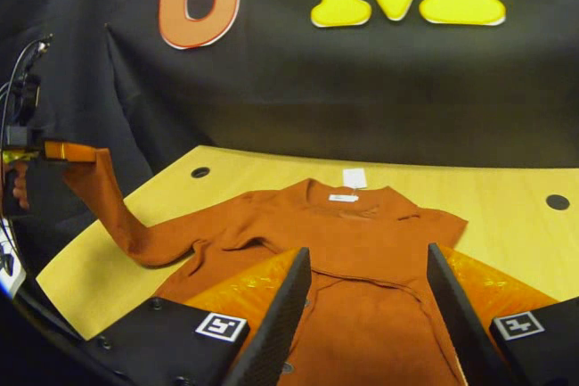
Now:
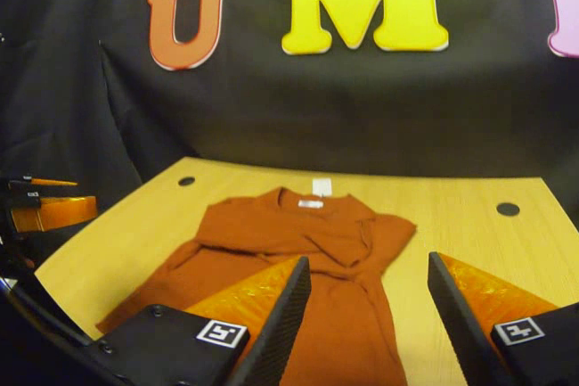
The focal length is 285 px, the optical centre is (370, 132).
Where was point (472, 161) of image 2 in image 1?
[518, 150]
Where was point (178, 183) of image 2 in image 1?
[191, 174]
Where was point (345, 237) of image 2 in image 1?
[385, 235]
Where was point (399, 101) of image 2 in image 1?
[447, 81]
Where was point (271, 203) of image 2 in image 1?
[298, 197]
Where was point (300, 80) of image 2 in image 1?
[331, 57]
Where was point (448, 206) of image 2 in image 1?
[496, 199]
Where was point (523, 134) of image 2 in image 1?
[572, 121]
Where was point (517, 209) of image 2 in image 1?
[567, 203]
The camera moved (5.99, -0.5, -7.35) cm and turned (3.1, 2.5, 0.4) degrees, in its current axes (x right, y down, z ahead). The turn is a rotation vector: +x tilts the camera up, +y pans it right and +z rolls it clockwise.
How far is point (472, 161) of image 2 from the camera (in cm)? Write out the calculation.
Same point in image 1: (518, 150)
Lens distortion: too large to triangulate
Depth ≈ 67.6 cm
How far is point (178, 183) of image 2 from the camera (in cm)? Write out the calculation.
Same point in image 1: (191, 174)
Lens distortion: too large to triangulate
Depth ≈ 68.0 cm
